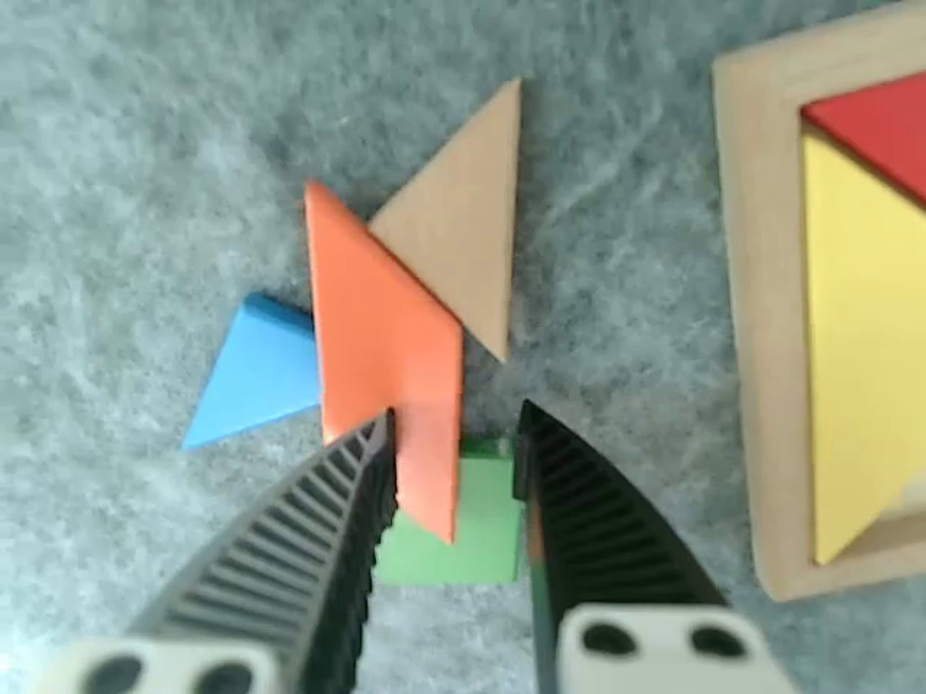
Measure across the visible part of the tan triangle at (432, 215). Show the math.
Physical size ≈ 2.2 cm
Endpoints: (377, 212), (514, 220)
Size in pixels = √((514 - 377)² + (220 - 212)²) = 137 px
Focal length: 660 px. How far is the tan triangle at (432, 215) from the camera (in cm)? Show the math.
Distance = focal length · physical size / size in pixels = 660 · 2.2 / 137 = 10.6 cm
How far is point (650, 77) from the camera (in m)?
0.10
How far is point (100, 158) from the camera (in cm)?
10.8
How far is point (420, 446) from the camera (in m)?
0.12
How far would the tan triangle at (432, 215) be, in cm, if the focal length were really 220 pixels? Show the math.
Distance = focal length · physical size / size in pixels = 220 · 2.2 / 137 = 3.5 cm
